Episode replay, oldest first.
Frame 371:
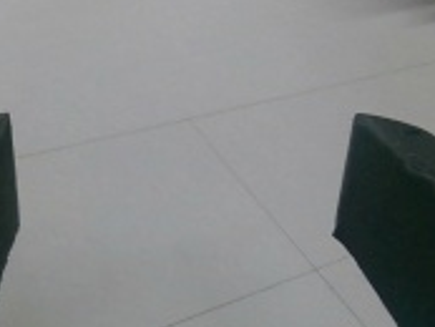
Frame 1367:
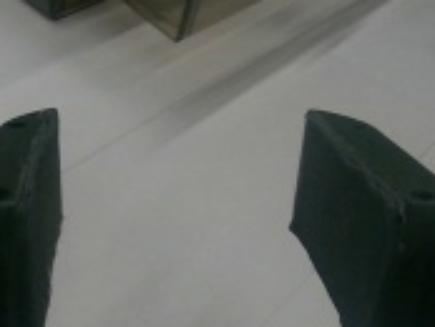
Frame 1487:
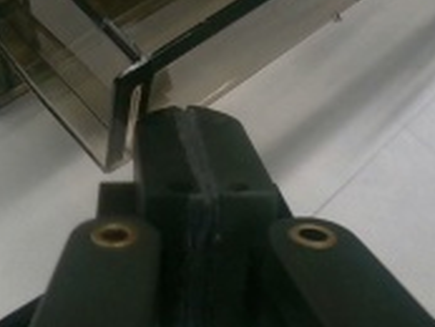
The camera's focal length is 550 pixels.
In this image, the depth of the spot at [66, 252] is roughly 74 mm.
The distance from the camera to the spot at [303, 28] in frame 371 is 338 mm.
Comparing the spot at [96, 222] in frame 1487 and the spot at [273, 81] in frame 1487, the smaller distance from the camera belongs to the spot at [96, 222] in frame 1487.
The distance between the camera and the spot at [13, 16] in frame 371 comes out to 297 mm.
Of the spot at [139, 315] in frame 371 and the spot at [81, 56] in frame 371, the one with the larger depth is the spot at [81, 56] in frame 371.
